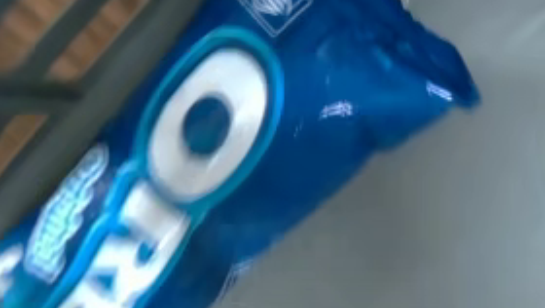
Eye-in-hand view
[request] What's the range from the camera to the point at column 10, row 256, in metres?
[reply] The point at column 10, row 256 lies at roughly 0.15 m from the camera.
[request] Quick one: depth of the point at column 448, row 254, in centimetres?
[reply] The point at column 448, row 254 is at a depth of 16 cm.
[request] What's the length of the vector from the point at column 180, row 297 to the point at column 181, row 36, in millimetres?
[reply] The 3D distance between the point at column 180, row 297 and the point at column 181, row 36 comes to 57 mm.
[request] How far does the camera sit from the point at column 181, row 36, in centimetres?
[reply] The depth of the point at column 181, row 36 is 14 cm.
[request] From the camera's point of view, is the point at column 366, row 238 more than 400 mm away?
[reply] no
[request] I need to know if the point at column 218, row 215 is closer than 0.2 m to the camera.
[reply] yes
